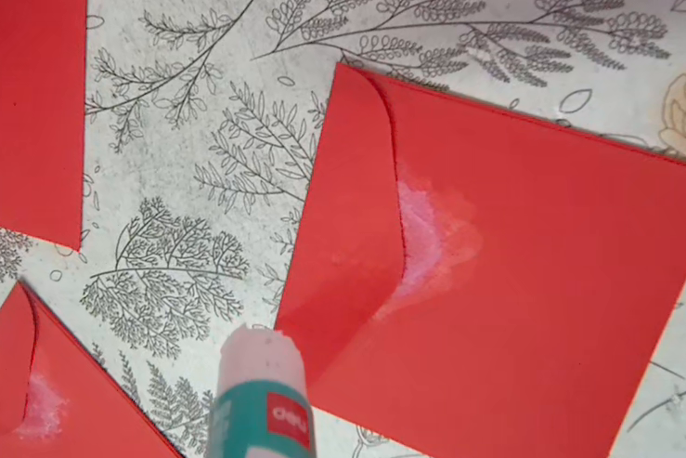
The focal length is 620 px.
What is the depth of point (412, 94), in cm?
18.8
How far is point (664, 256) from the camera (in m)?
0.172
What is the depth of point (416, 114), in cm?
18.9
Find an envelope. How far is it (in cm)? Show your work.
Position in the image: (495, 247)
Endpoints: (435, 457), (534, 118)
Size in the image = sqrt((534 - 435)^2 + (457 - 118)^2) = 353 px
Actual size ≈ 10.9 cm
Depth = focal length * actual size / size in the image = 620 * 10.9 / 353 = 19.1 cm
